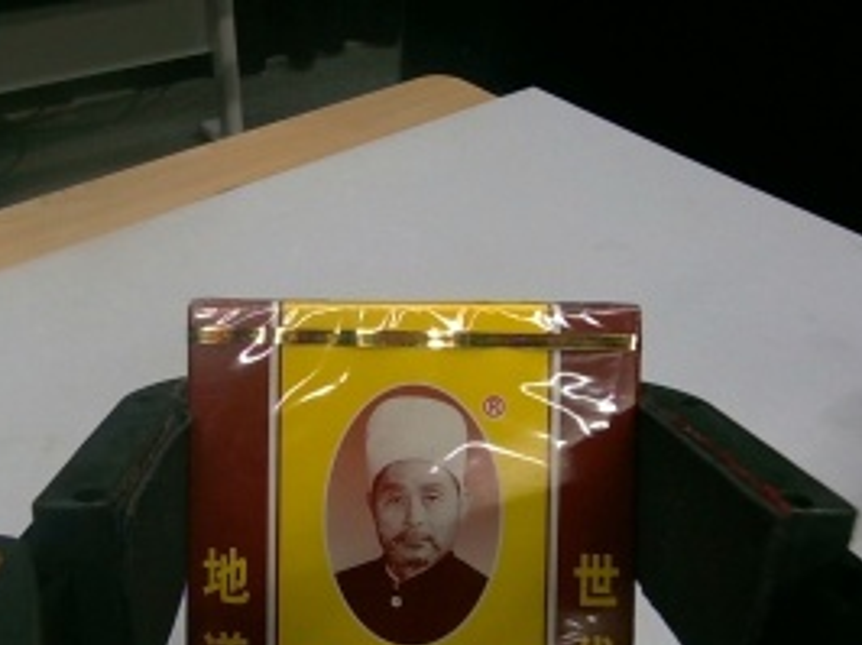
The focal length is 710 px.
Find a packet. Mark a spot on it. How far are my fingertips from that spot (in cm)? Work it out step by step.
Where the fingertips would meet: pixel (397, 436), depth ≈ 11.4 cm
Packet: pixel (409, 640), depth ≈ 8.2 cm
Forward = object depth - fingertip depth = 8.2 - 11.4 = -3.2 cm
Right of the fingertips ≈ -0.1 cm
Down from the fingertips ≈ 2.2 cm
Total distance = sqrt(forward^2 + right^2 + down^2) = sqrt((-3.2)^2 + (-0.1)^2 + 2.2^2) = 3.9 cm
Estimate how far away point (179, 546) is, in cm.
8.1
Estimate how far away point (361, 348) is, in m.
0.084
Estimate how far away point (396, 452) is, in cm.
8.3
